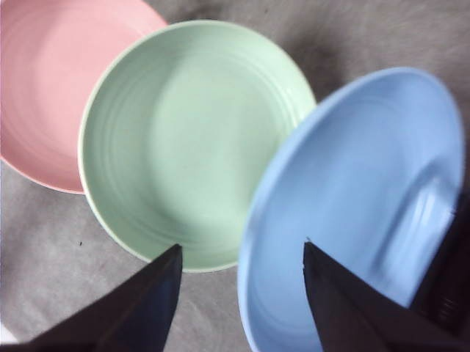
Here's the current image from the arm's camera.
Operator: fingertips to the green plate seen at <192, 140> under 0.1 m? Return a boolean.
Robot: false
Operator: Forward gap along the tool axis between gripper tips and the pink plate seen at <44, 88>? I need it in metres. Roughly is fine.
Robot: around 0.22 m
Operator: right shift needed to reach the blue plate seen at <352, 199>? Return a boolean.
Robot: true
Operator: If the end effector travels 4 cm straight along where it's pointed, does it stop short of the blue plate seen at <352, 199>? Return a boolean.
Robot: true
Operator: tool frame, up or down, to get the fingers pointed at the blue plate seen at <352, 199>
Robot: down
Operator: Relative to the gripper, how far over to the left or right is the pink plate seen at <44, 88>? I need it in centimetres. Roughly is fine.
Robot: left: 19 cm
